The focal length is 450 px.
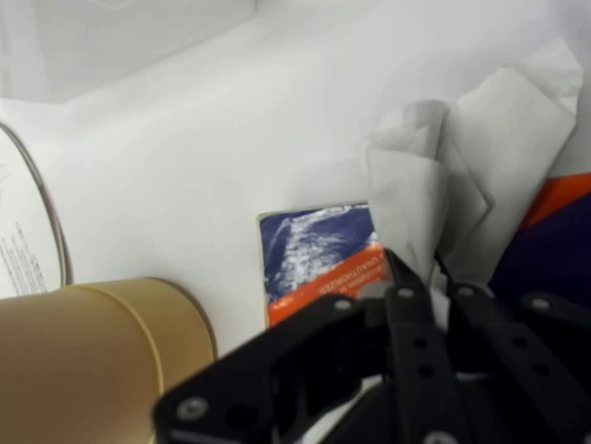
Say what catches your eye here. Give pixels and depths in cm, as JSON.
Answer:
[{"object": "crumpled white tissue", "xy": [500, 142], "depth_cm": 16.0}]

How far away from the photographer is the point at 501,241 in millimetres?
160

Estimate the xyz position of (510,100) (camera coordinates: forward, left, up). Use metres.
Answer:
(0.161, -0.078, 0.044)

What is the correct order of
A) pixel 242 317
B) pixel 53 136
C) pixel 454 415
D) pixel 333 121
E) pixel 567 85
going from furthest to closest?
pixel 53 136, pixel 242 317, pixel 333 121, pixel 567 85, pixel 454 415

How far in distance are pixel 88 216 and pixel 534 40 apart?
0.259m

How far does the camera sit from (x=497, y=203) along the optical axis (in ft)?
0.523

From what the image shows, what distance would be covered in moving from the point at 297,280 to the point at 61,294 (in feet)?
0.349

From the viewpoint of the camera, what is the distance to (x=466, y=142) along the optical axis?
0.535ft

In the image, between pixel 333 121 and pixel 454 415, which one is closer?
pixel 454 415

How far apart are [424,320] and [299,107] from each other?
145mm

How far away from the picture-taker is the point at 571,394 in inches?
3.02

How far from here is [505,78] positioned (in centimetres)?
16.2

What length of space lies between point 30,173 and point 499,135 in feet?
0.932

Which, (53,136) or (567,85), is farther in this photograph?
(53,136)

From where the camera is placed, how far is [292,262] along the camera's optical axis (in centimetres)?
19.0

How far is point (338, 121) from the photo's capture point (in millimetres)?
217

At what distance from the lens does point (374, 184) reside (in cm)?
15.9

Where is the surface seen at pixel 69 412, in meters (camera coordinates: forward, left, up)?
(0.173, 0.083, -0.071)
